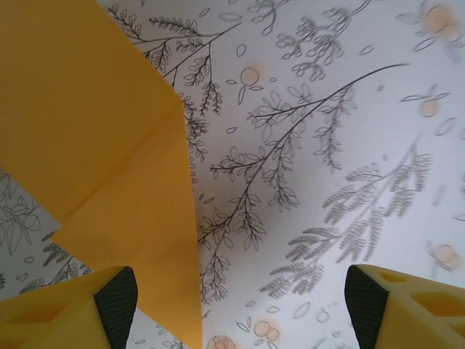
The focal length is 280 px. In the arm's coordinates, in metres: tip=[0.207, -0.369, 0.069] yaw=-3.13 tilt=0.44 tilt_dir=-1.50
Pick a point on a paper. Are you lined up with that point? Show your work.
Paper: at (109, 145)
Where the gripper would land: (242, 239)
Gap right in the picture: about -0.066 m
Gap up in the picture: about 0.049 m
Picture right, in the arm's axes = (cos(yaw), sin(yaw)) = (cos(-3.13), sin(-3.13)) = (-1.000, -0.012)
Picture up, in the arm's axes = (-sin(yaw), cos(yaw)) = (0.012, -1.000)
Move = gap right * picture right + gap up * picture up = -0.066 * (-1.000, -0.012) + 0.049 * (0.012, -1.000) = (0.067, -0.048) m
New position = tip + move = (0.207, -0.369) + (0.067, -0.048) = (0.274, -0.417) m
Length of the move = sqrt(0.067^2 + (-0.048)^2) = 0.082 m
Lined up (within 0.02 m)? 0.082 >= 0.02, so no
